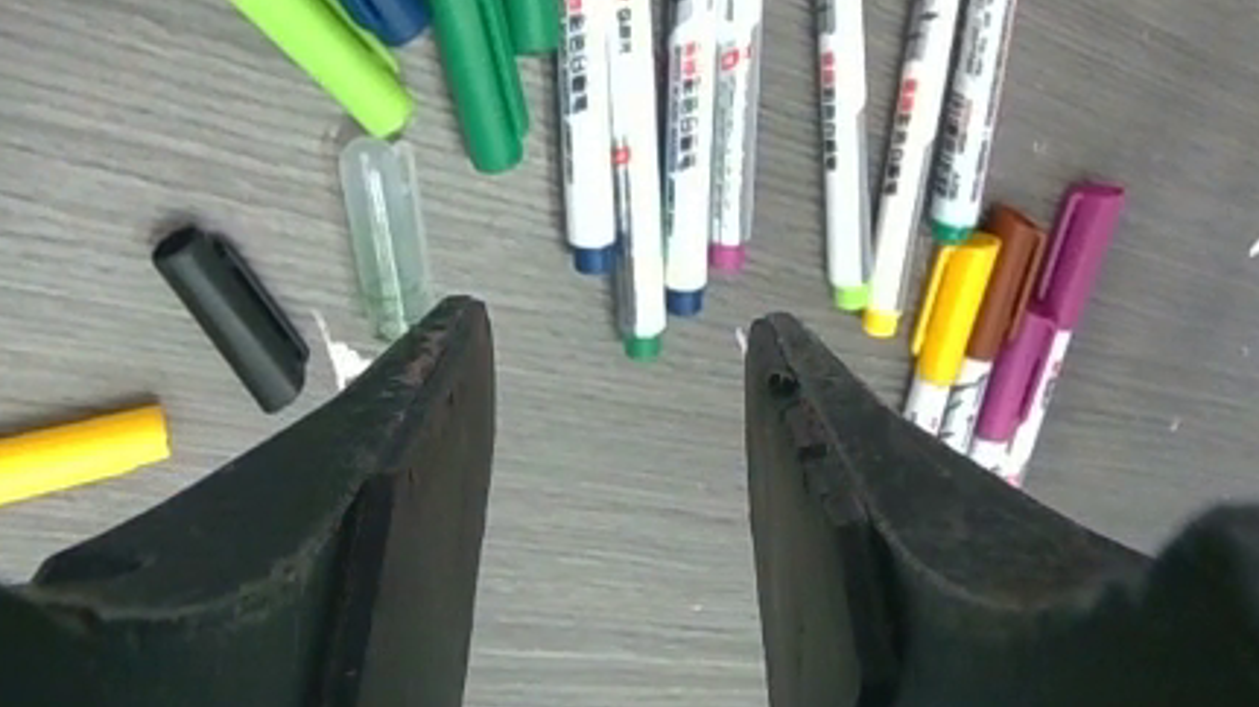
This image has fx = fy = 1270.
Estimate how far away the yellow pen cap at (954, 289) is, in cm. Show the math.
True size ~ 4.1 cm
Edge pixels: (926, 381), (971, 238)
Apparent size = sqrt((971 - 926)**2 + (381 - 238)**2) = 150 px
Depth = focal length * true size / apparent size = 1270 * 4.1 / 150 = 34.7 cm
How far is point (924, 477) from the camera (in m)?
0.089
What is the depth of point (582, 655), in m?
0.330
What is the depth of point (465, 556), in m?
0.120
